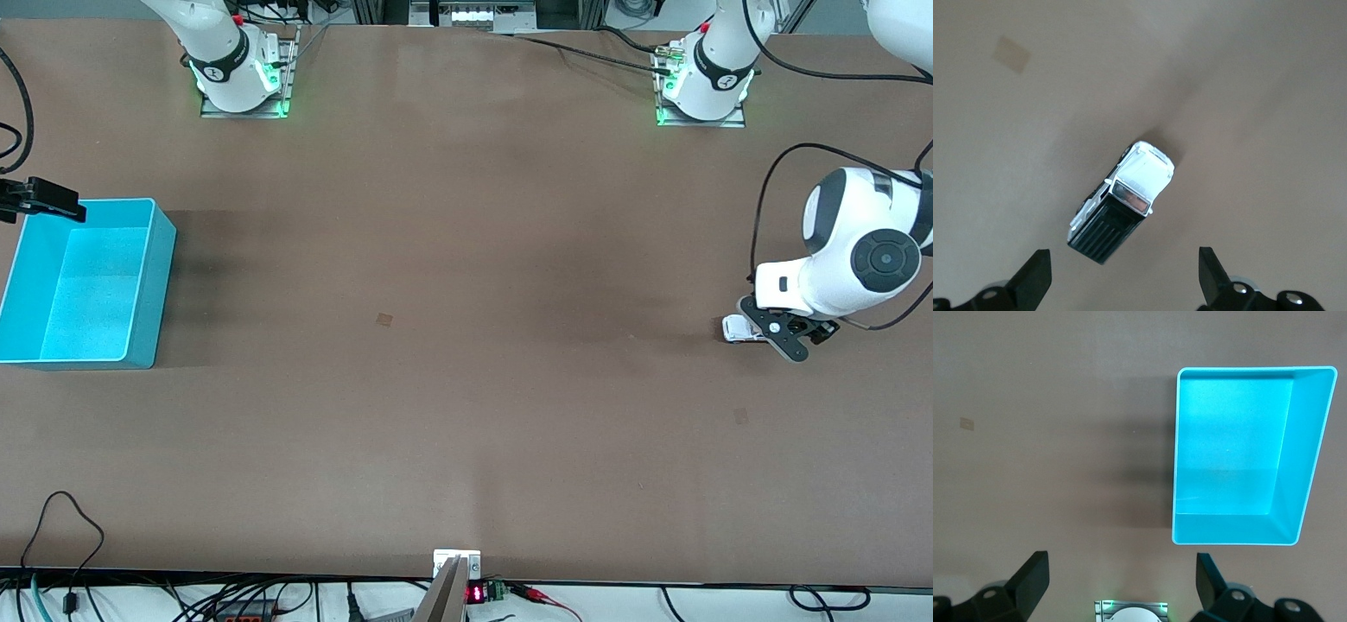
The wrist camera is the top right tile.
Depth aside, aligning with the jeep seen at <1126, 199> needs a move of 0.2 in to the left and 0.7 in up.
For the fingertips to be even with the jeep seen at <1126, 199>, the arm must advance 2.9 in.
